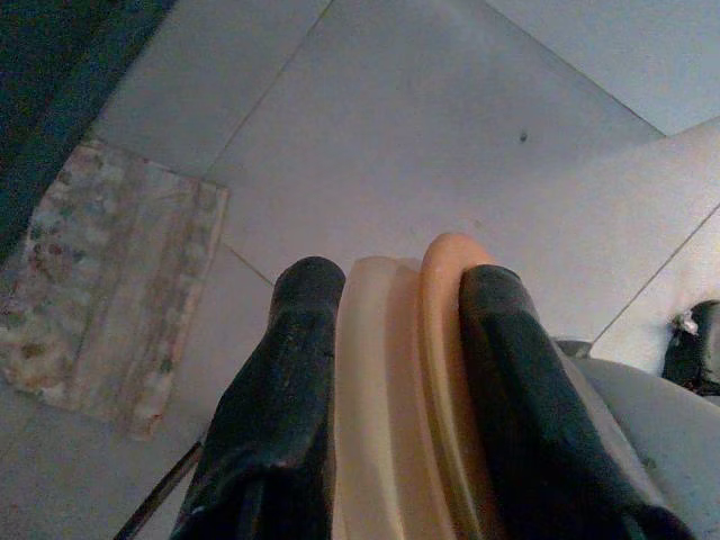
Input: Is the spot at pixel [503, 276] further back in the scene than the spot at pixel [23, 322]? Yes or no?
Output: No.
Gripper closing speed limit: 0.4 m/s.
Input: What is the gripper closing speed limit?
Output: 0.4 m/s
Input: Can you tell how far the spot at pixel [183, 464] is from the camera? [m]
Output: 0.680 metres.
Input: Camera-to-spot at pixel [496, 363] range? [m]
Output: 0.067 metres.
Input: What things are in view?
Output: A black two-fingered gripper holding stacked plastic-looking pieces, a patterned mat on a tiled floor, a pale rounded object and a black item at the right edge.
Input: Where along the depth axis is the small patterned rug near [102, 271], counting from the camera? [m]
Output: 0.713 metres.
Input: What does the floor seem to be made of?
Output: Pale tiles
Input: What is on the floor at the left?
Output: A faded patterned mat
